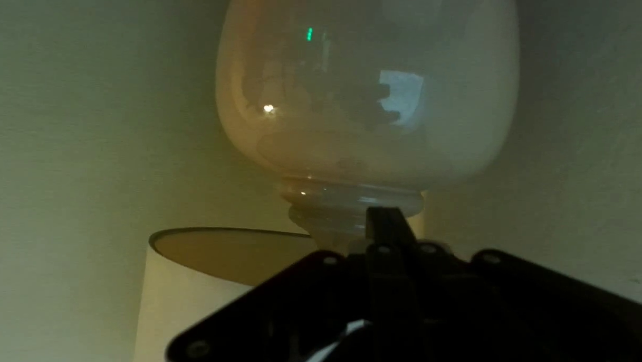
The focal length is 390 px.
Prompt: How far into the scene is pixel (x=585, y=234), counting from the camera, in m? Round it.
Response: I'd estimate 0.30 meters.

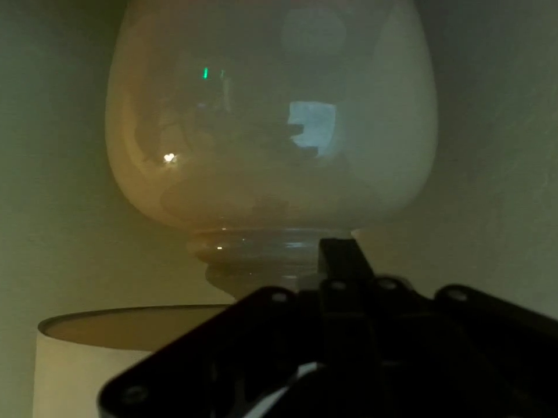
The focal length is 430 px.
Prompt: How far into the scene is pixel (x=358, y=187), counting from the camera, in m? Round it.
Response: I'd estimate 0.24 meters.

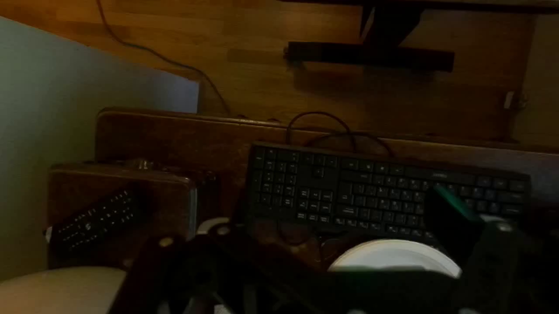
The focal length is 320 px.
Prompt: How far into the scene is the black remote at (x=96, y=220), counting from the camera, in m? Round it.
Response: I'd estimate 0.43 meters.

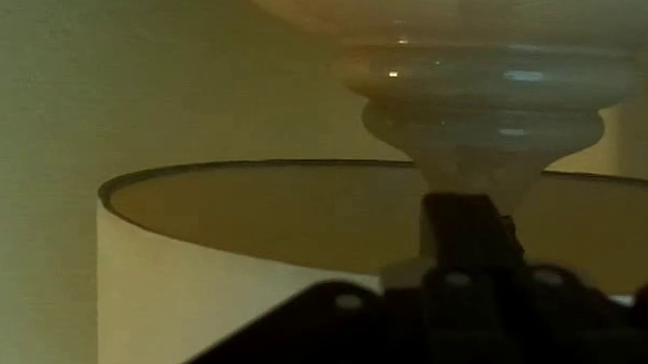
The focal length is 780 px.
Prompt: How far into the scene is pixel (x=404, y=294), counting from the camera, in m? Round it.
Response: I'd estimate 0.13 meters.

